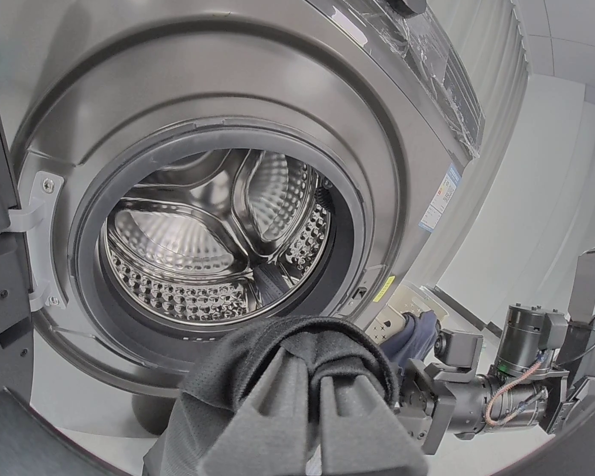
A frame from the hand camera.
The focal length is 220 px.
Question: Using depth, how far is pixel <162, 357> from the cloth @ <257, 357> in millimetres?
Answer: 248mm.

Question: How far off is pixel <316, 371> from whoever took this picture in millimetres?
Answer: 67mm.

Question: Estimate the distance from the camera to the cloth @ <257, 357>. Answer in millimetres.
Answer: 73mm.

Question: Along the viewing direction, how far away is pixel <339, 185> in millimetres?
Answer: 210mm.

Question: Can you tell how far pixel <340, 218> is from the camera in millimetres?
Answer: 279mm.

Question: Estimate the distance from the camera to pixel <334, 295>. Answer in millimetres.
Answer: 309mm.

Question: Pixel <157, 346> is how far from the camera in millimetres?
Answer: 242mm.

